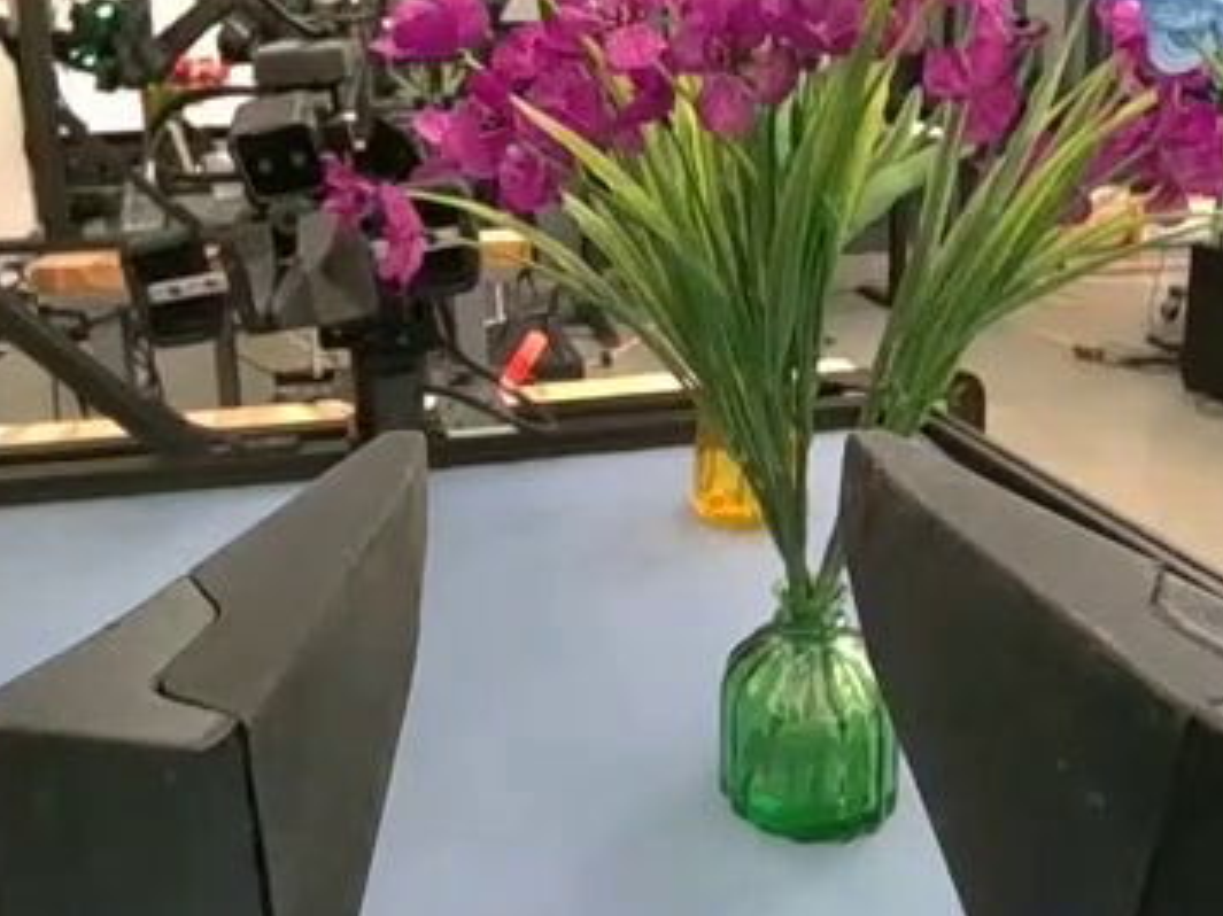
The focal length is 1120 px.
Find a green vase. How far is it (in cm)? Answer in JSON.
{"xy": [811, 742], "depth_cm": 37.5}
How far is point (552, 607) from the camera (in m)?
0.549
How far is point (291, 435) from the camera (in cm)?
76.9
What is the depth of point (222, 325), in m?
0.615
